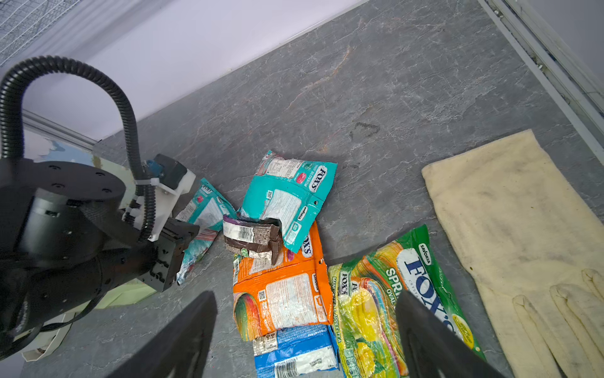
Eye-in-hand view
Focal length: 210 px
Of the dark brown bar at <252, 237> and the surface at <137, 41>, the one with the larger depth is the surface at <137, 41>.
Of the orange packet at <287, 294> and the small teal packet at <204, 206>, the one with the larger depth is the small teal packet.
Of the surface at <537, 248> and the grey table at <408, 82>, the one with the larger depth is the grey table at <408, 82>.
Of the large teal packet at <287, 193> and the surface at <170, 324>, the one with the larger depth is the large teal packet at <287, 193>.
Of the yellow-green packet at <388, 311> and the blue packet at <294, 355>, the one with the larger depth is the blue packet.
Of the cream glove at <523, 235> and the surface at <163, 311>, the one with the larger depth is the surface at <163, 311>.
